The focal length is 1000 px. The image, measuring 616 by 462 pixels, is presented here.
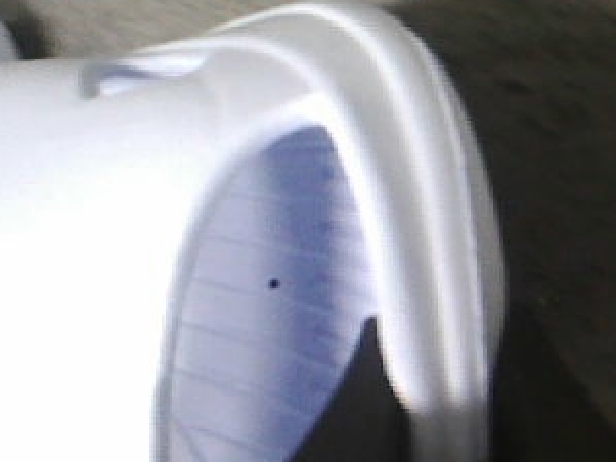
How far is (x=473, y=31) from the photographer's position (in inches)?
7.91

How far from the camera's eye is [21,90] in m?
0.164

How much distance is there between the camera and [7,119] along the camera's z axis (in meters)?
0.160

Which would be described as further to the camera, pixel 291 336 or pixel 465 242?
pixel 291 336

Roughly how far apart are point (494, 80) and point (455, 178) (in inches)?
3.79

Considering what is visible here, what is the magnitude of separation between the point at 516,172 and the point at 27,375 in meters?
0.096

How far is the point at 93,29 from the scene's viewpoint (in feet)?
1.023

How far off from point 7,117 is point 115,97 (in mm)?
22

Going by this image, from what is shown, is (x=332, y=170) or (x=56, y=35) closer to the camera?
(x=332, y=170)

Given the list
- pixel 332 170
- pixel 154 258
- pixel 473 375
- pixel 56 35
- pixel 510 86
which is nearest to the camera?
pixel 473 375

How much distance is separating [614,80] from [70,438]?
0.107m

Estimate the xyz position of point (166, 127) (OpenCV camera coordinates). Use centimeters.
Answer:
(-1.9, -1.4, 13.7)

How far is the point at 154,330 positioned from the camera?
128 millimetres

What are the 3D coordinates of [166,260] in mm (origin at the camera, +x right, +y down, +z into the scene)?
(-17, 3, 129)

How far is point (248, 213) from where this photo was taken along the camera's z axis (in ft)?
0.520

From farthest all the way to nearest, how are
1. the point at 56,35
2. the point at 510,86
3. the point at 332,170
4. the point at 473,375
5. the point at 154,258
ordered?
the point at 56,35
the point at 510,86
the point at 332,170
the point at 154,258
the point at 473,375

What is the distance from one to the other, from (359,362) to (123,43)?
0.216 metres

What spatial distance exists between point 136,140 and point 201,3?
0.142 metres

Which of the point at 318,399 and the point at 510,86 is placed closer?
the point at 318,399

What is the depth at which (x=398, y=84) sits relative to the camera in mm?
114

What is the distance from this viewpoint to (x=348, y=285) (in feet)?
0.515

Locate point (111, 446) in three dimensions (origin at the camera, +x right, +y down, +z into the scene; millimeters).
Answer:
(-23, 26, 131)

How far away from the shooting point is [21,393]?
142 millimetres
